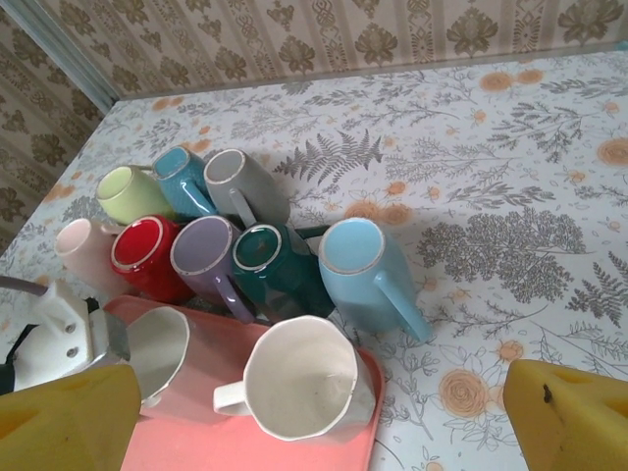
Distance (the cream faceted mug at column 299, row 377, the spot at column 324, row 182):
11 in.
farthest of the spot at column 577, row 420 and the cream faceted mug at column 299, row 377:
The cream faceted mug at column 299, row 377.
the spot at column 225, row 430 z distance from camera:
15 in.
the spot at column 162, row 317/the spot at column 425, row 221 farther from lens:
The spot at column 425, row 221.
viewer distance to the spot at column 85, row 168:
29 in.
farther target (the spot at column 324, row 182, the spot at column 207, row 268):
The spot at column 324, row 182.
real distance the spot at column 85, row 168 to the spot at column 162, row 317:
21 in.
